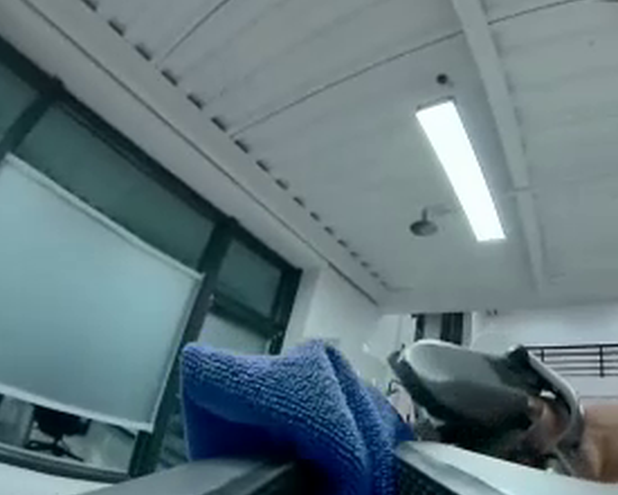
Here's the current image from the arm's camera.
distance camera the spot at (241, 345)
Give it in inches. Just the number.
117.2
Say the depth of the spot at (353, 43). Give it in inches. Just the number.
67.9
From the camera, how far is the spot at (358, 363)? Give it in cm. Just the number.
292.8
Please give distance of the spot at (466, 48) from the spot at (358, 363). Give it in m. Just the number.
2.547
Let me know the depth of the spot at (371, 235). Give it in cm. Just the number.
332.1
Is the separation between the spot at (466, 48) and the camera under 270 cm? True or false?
True.
